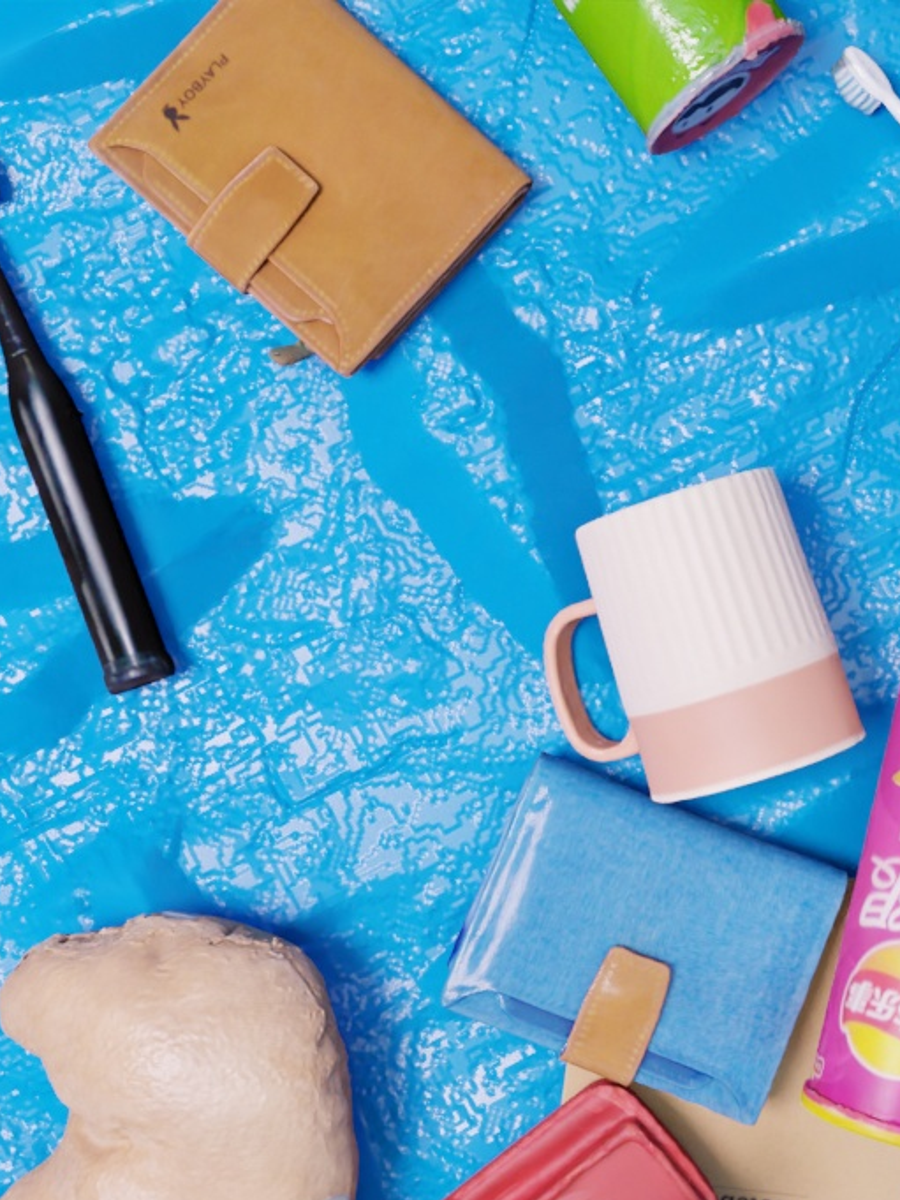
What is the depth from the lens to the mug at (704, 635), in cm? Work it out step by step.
Opposite edges: (638, 504), (733, 788)
True size parallel to the image plane ≈ 11.3 cm
Apparent size = √((733 - 638)² + (788 - 504)²) = 299 px
Focal length ≈ 1620 px
Distance = focal length × true size / apparent size = 1620 × 11.3 / 299 = 61.2 cm
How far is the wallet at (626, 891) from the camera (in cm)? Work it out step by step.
Opposite edges: (483, 878), (803, 1003)
True size parallel to the image plane ≈ 13.2 cm
Apparent size = √((803 - 483)² + (1003 - 878)²) = 344 px
Distance = focal length × true size / apparent size = 1620 × 13.2 / 344 = 62.2 cm
